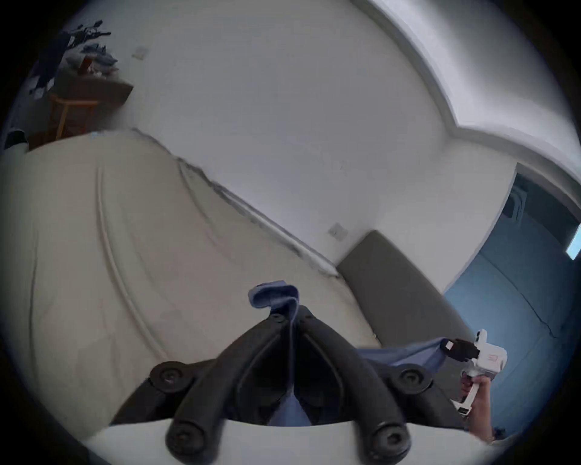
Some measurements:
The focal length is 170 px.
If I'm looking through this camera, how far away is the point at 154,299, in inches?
11.4 in.
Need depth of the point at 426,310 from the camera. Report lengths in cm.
73.6 cm.
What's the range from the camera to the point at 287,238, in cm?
123.8 cm.
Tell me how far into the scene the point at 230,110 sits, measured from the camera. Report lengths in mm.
848 mm.
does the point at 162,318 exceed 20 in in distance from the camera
No.
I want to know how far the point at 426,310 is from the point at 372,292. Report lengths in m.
0.445 m.
